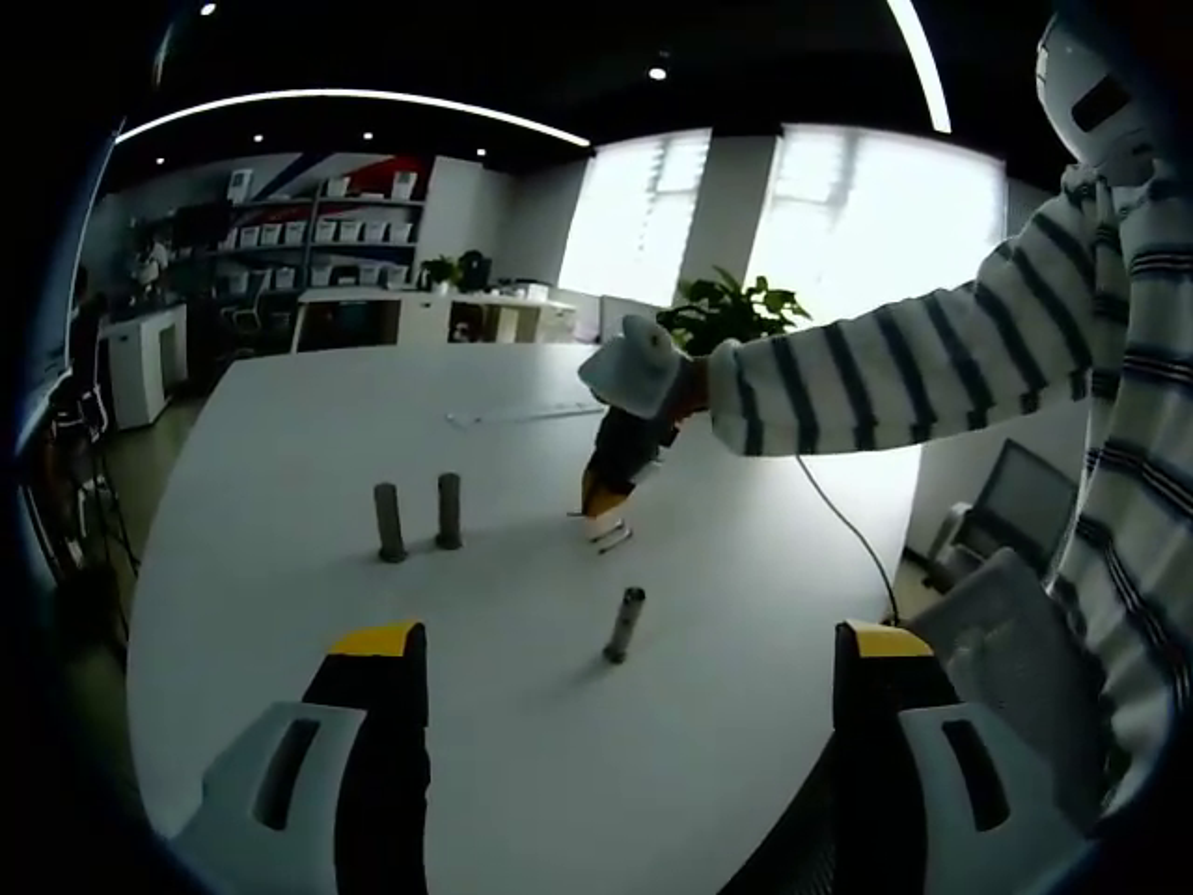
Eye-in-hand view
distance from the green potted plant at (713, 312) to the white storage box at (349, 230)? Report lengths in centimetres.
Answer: The distance separating the green potted plant at (713, 312) and the white storage box at (349, 230) is roughly 474.0 centimetres.
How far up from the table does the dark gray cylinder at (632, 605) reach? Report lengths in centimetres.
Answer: The dark gray cylinder at (632, 605) rises 6.2 centimetres from the table.
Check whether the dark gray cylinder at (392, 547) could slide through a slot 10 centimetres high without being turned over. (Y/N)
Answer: Y.
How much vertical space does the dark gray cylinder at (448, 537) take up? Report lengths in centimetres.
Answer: As it sits, the dark gray cylinder at (448, 537) is 6.3 centimetres tall.
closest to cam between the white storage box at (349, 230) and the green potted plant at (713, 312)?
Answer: Comparing the white storage box at (349, 230) with the green potted plant at (713, 312), the nearer to the camera is the green potted plant.
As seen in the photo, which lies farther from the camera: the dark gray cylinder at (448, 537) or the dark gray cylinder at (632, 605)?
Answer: Of the dark gray cylinder at (448, 537) and the dark gray cylinder at (632, 605), the one sitting further away is the dark gray cylinder at (448, 537).
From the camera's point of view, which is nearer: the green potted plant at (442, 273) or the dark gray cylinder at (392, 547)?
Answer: Of the green potted plant at (442, 273) and the dark gray cylinder at (392, 547), the camera is closer to the dark gray cylinder.
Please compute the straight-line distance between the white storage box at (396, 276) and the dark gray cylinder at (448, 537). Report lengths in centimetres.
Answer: The Euclidean distance from the white storage box at (396, 276) to the dark gray cylinder at (448, 537) measures 503.4 centimetres.
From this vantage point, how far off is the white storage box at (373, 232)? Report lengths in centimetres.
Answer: From the lens, the white storage box at (373, 232) is about 348.5 centimetres away.
